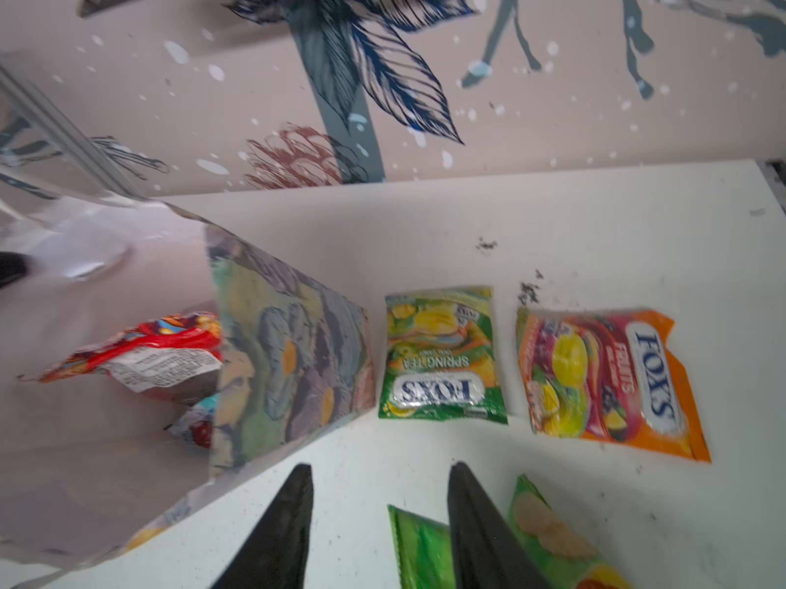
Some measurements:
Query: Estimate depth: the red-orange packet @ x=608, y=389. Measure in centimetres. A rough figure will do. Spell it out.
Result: thirty-one centimetres
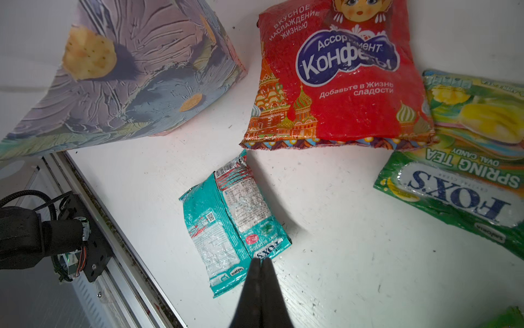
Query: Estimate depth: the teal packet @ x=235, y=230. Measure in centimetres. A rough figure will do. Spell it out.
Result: twenty-four centimetres
